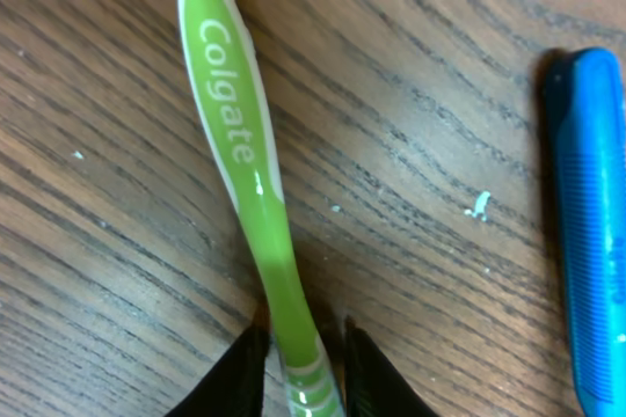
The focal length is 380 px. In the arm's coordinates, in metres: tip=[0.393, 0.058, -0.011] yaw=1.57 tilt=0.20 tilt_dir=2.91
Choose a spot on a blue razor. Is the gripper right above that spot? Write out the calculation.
Blue razor: pixel (584, 97)
Going straight down, the gripper lands at: (303, 342)
Error right in the image ≈ 0.055 m
Error up in the image ≈ 0.060 m
Image right, in the arm's axes = (cos(yaw), sin(yaw)) = (cos(1.57), sin(1.57)) = (0.001, 1.000)
Image up, in the arm's axes = (-sin(yaw), cos(yaw)) = (-1.000, 0.001)
Move = error right · image right + error up · image up = 0.055 · (0.001, 1.000) + 0.060 · (-1.000, 0.001) = (-0.060, 0.055) m
Target = tip + move = (0.393, 0.058) + (-0.060, 0.055) = (0.333, 0.113) m
Length of the move = √((-0.060)² + 0.055²) = 0.081 m
Lined up (within 0.02 m)? 0.081 ≥ 0.02, so no
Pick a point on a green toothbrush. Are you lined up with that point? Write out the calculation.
Green toothbrush: pixel (216, 36)
Going straight down, the gripper lands at: (303, 342)
Error right in the image ≈ -0.017 m
Error up in the image ≈ 0.071 m
Image right, in the arm's axes = (cos(yaw), sin(yaw)) = (cos(1.57), sin(1.57)) = (0.001, 1.000)
Image up, in the arm's axes = (-sin(yaw), cos(yaw)) = (-1.000, 0.001)
Move = error right · image right + error up · image up = -0.017 · (0.001, 1.000) + 0.071 · (-1.000, 0.001) = (-0.071, -0.017) m
Target = tip + move = (0.393, 0.058) + (-0.071, -0.017) = (0.322, 0.041) m
Length of the move = √((-0.071)² + (-0.017)²) = 0.073 m
Lined up (within 0.02 m)? 0.073 ≥ 0.02, so no
